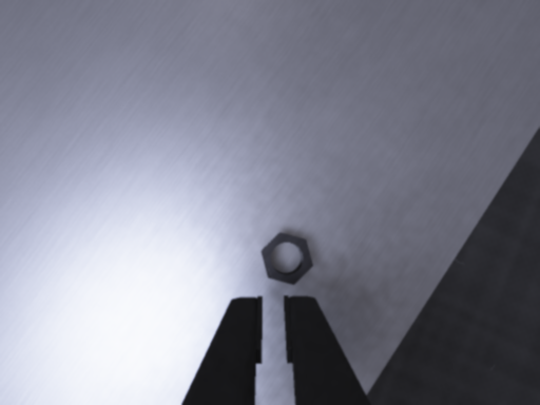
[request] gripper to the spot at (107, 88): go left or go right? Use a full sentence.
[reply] Relative to the end effector, the spot at (107, 88) falls on the left.
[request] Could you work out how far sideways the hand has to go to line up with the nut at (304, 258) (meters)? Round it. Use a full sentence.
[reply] To be in line with the nut at (304, 258), the fingertips should slide 0.01 m right.
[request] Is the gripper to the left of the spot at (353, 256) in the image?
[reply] yes
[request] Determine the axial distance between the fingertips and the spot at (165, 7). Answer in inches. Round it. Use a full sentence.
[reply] Projected onto the approach axis, the distance from the fingertips to the spot at (165, 7) comes to 3 in.
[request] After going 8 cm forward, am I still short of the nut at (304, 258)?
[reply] no
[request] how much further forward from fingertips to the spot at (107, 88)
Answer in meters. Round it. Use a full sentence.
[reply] The remaining forward travel before the fingers are even with the spot at (107, 88) is 0.07 m.
